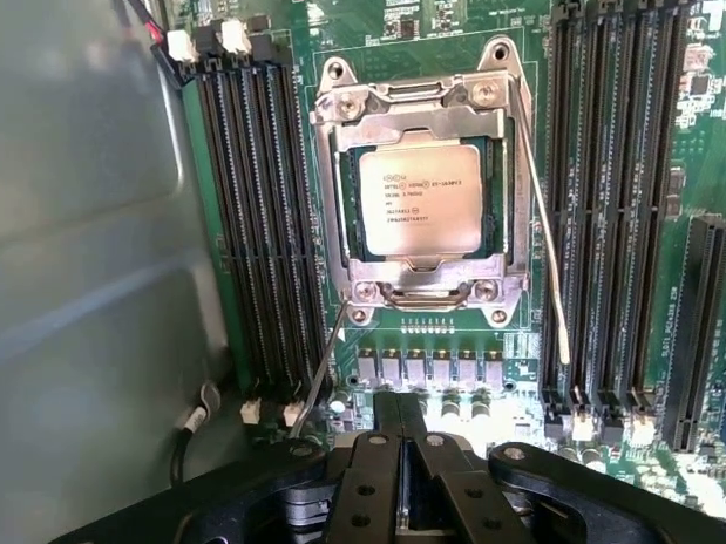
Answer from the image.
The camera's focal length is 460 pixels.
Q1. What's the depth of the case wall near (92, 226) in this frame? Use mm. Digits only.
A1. 141

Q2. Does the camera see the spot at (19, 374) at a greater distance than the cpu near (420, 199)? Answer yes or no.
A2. No.

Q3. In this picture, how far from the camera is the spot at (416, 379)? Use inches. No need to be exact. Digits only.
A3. 8

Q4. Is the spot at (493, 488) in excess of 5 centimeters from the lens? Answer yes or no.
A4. Yes.

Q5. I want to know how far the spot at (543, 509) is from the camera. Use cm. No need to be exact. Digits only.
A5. 9

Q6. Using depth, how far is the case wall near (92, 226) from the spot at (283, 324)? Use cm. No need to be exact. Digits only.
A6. 9

